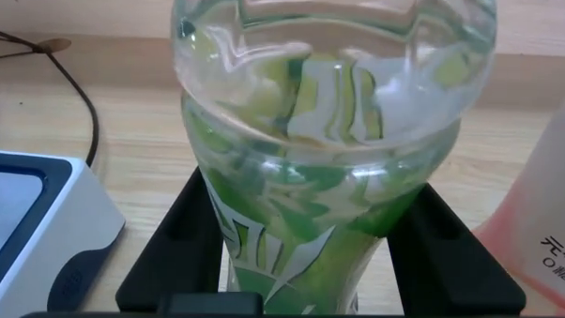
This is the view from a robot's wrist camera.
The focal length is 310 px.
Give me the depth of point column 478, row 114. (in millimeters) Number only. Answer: 350
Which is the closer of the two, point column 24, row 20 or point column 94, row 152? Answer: point column 94, row 152
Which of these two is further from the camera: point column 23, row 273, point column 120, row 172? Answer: point column 120, row 172
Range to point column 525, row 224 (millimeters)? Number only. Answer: 114
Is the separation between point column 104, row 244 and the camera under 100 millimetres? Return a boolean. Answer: False
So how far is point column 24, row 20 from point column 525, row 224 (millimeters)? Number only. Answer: 650
